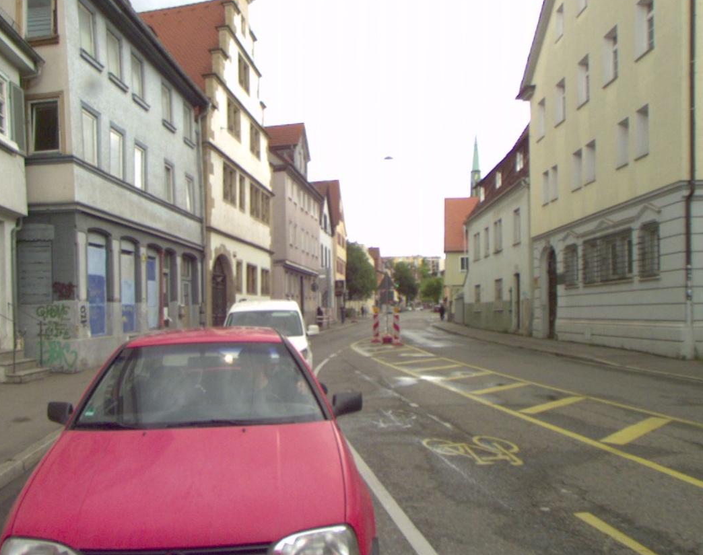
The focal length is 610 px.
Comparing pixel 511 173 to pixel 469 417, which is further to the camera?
pixel 511 173

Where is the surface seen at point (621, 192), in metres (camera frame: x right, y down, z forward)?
(7.93, -2.51, 20.28)

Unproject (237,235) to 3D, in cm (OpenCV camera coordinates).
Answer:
(-544, -189, 2758)

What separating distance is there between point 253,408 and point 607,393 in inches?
385

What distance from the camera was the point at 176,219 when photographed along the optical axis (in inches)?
807

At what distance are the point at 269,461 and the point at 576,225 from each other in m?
22.7

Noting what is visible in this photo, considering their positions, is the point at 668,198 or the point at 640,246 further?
the point at 640,246

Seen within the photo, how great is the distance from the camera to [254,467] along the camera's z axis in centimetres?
293

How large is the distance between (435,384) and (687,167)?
9.03 m

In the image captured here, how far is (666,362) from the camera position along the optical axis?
680 inches

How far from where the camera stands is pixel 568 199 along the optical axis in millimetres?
24600

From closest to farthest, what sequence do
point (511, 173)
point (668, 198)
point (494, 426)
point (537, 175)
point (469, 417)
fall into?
1. point (494, 426)
2. point (469, 417)
3. point (668, 198)
4. point (537, 175)
5. point (511, 173)

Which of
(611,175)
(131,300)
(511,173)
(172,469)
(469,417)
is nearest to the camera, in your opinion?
(172,469)

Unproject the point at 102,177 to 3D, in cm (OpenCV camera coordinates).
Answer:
(-646, -252, 1500)

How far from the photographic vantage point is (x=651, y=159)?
18.6 m

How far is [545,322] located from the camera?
27.7m

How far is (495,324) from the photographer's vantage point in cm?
3588

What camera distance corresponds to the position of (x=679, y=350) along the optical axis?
17.0 metres

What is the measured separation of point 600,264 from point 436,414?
1448 centimetres

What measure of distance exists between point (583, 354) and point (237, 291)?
1447 cm

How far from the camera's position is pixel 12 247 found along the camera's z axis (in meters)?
12.5

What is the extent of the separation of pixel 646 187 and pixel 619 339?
469 centimetres
